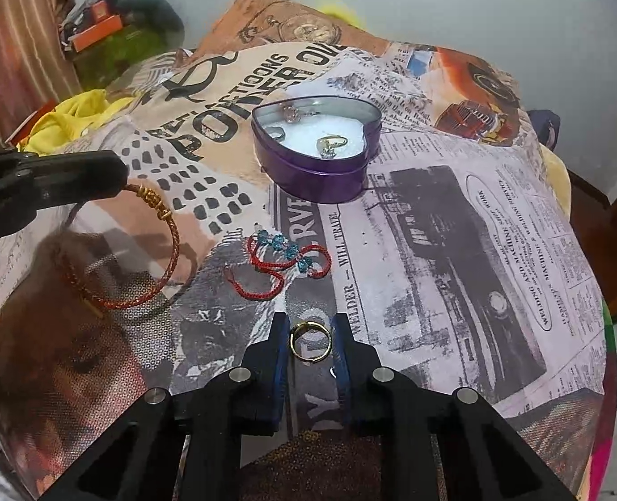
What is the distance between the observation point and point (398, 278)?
0.137 meters

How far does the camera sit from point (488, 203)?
0.581ft

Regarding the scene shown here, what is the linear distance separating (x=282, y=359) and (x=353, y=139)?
15.7cm

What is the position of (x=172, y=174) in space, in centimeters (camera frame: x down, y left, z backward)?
(-5.4, 9.6, -17.4)

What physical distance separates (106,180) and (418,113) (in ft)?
0.956

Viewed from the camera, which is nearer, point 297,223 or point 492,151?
point 297,223

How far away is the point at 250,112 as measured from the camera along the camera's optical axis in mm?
220

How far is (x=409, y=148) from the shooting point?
0.702 feet

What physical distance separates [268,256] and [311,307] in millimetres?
38

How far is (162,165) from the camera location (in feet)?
0.594

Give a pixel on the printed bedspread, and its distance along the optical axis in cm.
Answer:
[448, 236], 15.6 cm

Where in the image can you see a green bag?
(127, 48)

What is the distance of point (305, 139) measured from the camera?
0.612 ft

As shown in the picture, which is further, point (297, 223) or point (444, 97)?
point (444, 97)

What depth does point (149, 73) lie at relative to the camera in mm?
752

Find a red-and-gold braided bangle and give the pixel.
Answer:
(149,272)

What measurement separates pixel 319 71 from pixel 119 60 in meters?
1.465

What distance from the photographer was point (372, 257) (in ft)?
0.476

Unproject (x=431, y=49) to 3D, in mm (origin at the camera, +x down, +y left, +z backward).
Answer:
(-538, -328, -538)

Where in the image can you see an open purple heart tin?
[315, 173]

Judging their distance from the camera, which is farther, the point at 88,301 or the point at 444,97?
the point at 444,97

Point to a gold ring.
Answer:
[310, 341]
